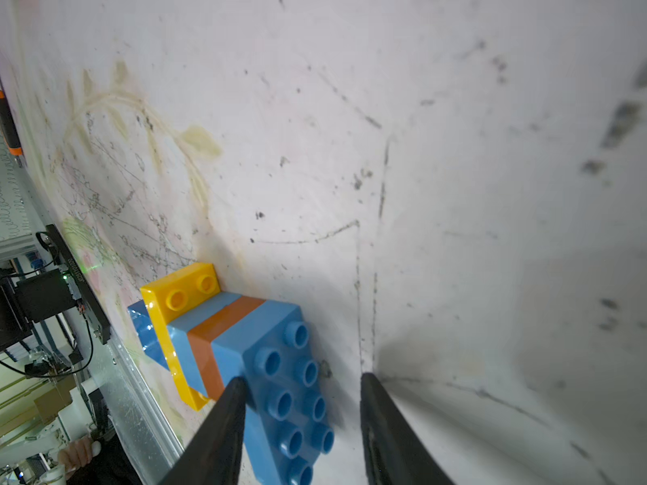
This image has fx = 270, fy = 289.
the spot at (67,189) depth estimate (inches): 11.1
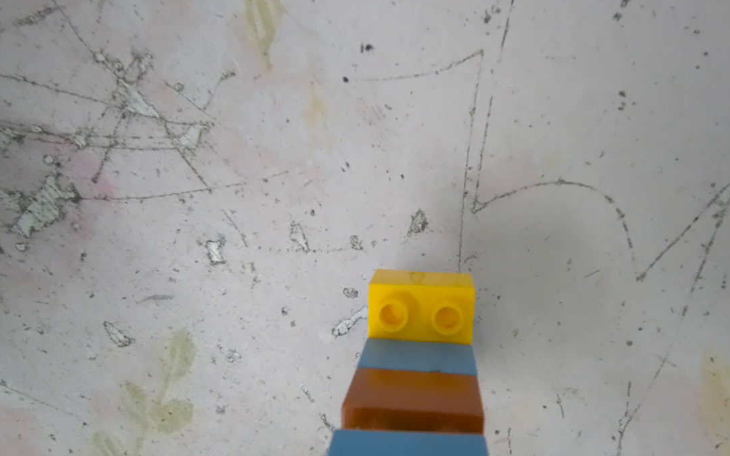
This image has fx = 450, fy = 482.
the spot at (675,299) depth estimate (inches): 6.8
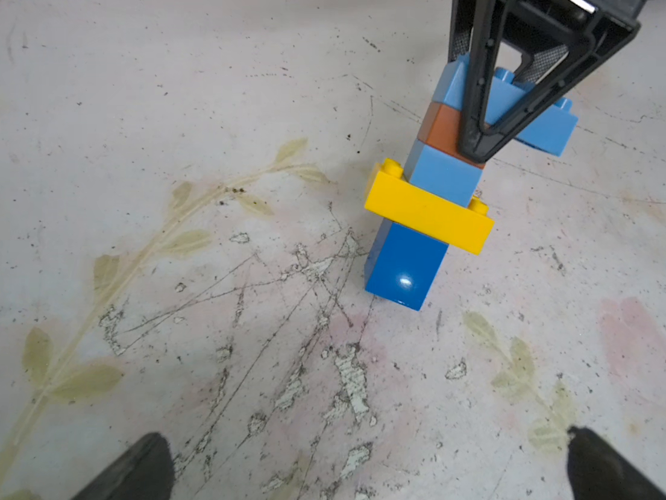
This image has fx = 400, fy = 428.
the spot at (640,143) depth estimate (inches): 13.0
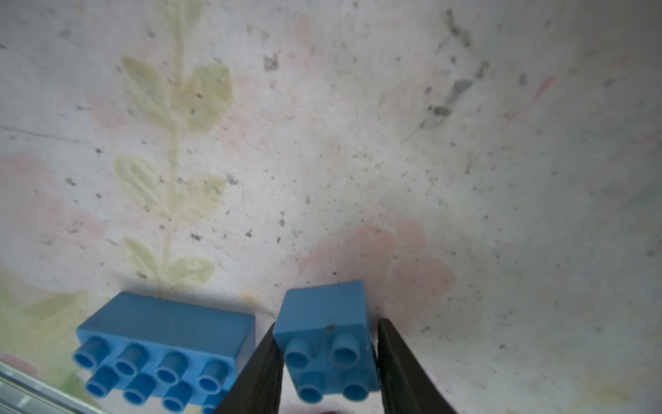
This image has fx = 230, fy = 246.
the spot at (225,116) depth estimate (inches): 2.9
